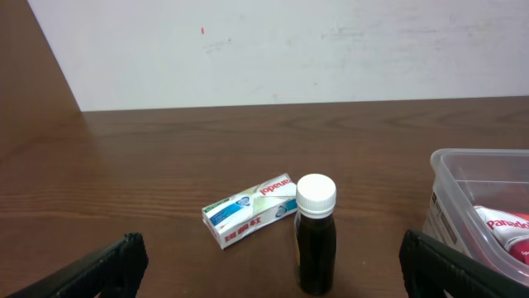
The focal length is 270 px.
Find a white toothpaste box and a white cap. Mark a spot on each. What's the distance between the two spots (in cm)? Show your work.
White toothpaste box: pixel (241, 213), depth ≈ 28.9 cm
White cap: pixel (316, 187), depth ≈ 19.7 cm
Gap in the image plane ≈ 7.6 cm
Depth gap = 28.9 − 19.7 = 9.2 cm
Total distance = √(gap in the image plane² + depth gap²) = √(7.6² + 9.2²) = 11.9 cm
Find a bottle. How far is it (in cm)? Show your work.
Position in the image: (315, 230)
Opposite edges: (295, 234), (335, 234)
Size in the image = 335 − 295 = 40 px
Actual size ≈ 3.1 cm
Distance from the camera = focal length × actual size / size in the image = 270 × 3.1 / 40 = 20.9 cm
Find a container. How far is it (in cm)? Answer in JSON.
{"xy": [482, 176], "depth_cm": 25.0}
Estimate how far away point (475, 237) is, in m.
0.168
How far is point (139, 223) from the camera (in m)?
0.334
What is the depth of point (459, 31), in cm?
50.6
